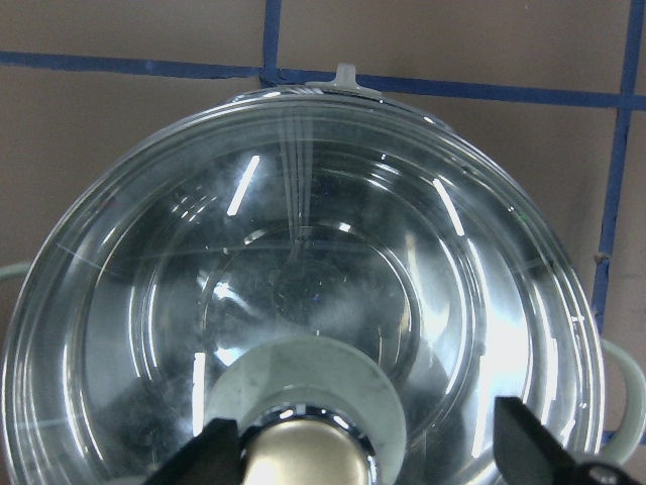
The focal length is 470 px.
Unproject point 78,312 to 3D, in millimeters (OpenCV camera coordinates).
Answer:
(-103, 29, 195)

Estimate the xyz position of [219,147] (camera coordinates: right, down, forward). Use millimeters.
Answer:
(-43, -39, 190)

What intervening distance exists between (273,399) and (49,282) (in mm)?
104

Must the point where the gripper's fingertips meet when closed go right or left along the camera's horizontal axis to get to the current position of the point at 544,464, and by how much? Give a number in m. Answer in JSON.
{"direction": "right", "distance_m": 0.041}

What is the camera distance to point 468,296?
222 millimetres

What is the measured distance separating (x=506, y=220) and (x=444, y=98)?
147 mm

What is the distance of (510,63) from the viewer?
0.310m

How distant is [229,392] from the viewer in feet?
0.491

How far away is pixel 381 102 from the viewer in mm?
187

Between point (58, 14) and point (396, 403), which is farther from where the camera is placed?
point (58, 14)

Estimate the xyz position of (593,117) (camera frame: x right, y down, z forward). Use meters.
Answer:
(0.180, -0.084, 0.315)

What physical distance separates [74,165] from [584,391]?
0.321 meters

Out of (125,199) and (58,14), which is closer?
(125,199)

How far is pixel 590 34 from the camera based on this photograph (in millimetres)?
309

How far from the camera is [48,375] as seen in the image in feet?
0.619

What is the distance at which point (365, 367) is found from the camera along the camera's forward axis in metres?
0.159

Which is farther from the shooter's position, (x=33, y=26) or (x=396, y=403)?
(x=33, y=26)

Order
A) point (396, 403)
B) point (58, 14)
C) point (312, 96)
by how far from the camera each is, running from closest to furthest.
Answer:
point (396, 403), point (312, 96), point (58, 14)

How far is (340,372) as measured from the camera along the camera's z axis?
0.155m

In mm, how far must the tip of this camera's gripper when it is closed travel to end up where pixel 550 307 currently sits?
95

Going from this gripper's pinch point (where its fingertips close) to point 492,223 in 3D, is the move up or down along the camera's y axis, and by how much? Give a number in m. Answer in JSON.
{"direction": "up", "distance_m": 0.066}

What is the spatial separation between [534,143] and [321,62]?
153mm

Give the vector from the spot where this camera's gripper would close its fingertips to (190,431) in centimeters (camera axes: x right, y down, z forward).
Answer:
(-7.8, 3.5, 7.0)

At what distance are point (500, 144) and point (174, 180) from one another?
221 mm

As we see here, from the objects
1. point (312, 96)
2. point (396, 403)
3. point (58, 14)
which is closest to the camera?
point (396, 403)

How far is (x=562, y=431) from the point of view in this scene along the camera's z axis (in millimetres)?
200
